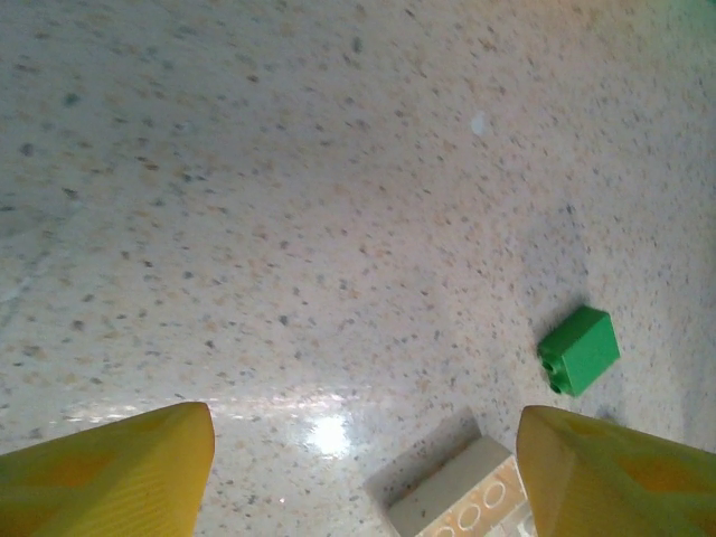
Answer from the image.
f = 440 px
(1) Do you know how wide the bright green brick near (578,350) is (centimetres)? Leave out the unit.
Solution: 4.4
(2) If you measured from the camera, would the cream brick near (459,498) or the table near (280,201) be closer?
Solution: table
